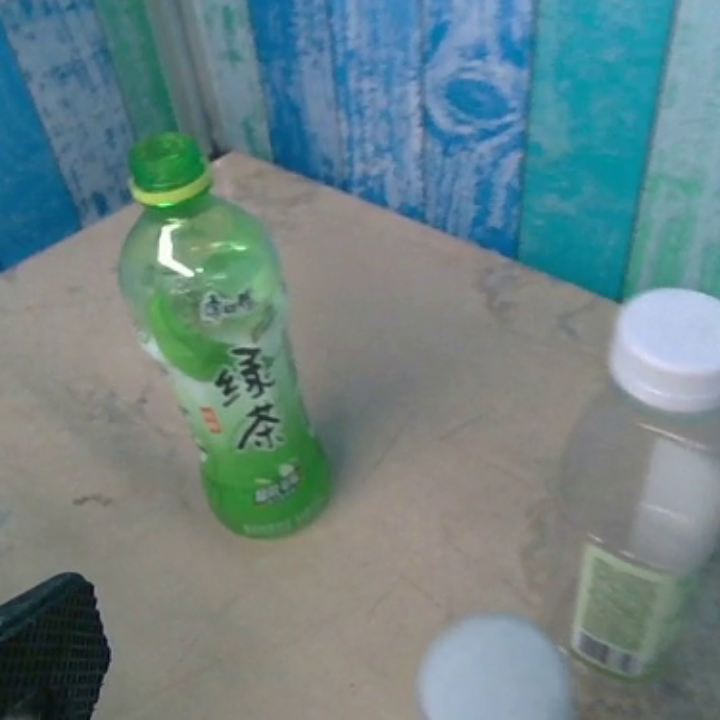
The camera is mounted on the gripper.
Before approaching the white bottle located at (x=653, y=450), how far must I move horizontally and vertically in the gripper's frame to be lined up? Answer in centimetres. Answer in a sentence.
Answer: The sideways and vertical offset from the gripper's axis to the white bottle located at (x=653, y=450) is 5.9 centimetres right and 6.2 centimetres down.
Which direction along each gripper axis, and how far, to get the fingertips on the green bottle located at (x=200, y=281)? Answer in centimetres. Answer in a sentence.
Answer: The TCP reaches the green bottle located at (x=200, y=281) after a tool-frame translation of 10.5 centimetres left, 3.8 centimetres down and 20.4 centimetres forward.
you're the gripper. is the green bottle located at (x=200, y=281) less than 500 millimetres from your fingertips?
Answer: yep
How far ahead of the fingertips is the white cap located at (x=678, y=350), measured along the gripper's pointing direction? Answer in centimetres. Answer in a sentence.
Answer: The fingertips would draw level with the white cap located at (x=678, y=350) after a forward move of 12.7 centimetres.
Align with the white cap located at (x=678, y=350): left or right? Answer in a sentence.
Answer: To reach the white cap located at (x=678, y=350), the hand has to go right.
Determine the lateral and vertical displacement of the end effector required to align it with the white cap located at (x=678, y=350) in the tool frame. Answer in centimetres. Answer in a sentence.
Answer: To center the white cap located at (x=678, y=350) on the tool axis, the gripper moves 6.2 centimetres right and 2.8 centimetres down.
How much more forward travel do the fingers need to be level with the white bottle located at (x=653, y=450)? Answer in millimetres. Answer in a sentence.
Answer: Ignoring sideways offset, the white bottle located at (x=653, y=450) is ahead of the fingertips along the approach axis by 125 millimetres.
